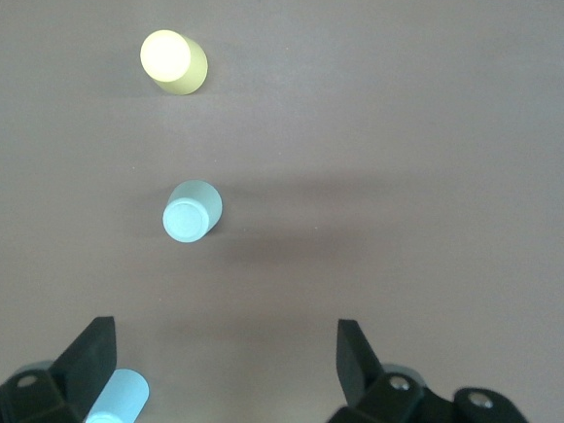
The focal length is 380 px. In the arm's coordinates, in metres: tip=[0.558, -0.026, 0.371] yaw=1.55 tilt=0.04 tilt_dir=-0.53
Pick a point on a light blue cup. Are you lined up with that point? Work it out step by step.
Light blue cup: at (193, 211)
Where the gripper would land: (250, 192)
Offset right in the picture ≈ -0.067 m
Offset up in the picture ≈ -0.008 m
Picture right, in the arm's axes = (cos(yaw), sin(yaw)) = (cos(1.55), sin(1.55)) = (0.021, 1.000)
Picture up, in the arm's axes = (-sin(yaw), cos(yaw)) = (-1.000, 0.021)
Move = offset right · picture right + offset up · picture up = -0.067 · (0.021, 1.000) + (-0.008) · (-1.000, 0.021) = (0.007, -0.067) m
New position = tip + move = (0.558, -0.026) + (0.007, -0.067) = (0.565, -0.093) m
Length of the move = √(0.007² + (-0.067)²) = 0.067 m
Lined up (within 0.02 m)? 0.067 ≥ 0.02, so no
